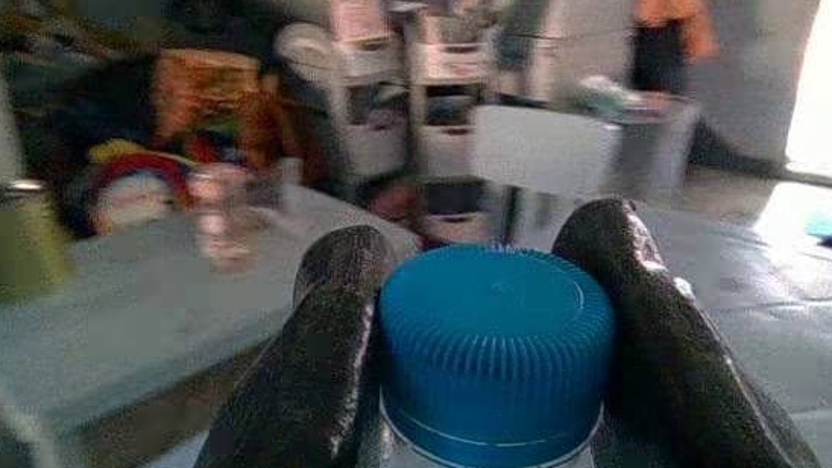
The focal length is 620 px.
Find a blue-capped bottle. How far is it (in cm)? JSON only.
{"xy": [497, 333], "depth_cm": 6.9}
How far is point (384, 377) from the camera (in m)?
0.075
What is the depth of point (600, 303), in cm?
7.6
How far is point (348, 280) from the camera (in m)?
0.079
